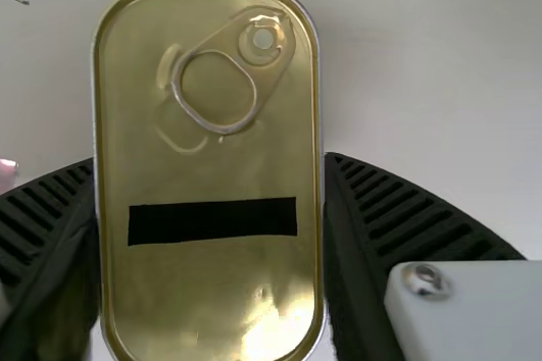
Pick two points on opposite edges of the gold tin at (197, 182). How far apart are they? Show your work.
Actual size ≈ 5.7 cm
Opposite edges: (96, 186), (323, 178)
Size in pixels = √((323 - 96)² + (186 - 178)²) = 227 px
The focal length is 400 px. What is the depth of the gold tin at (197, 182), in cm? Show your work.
Distance from the camera = focal length · actual size / size in pixels = 400 · 5.7 / 227 = 10.0 cm
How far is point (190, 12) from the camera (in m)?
0.100
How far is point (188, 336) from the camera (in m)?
0.099
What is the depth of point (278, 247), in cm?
10.1
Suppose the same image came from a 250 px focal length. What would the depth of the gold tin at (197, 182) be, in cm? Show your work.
Distance from the camera = focal length · actual size / size in pixels = 250 · 5.7 / 227 = 6.3 cm
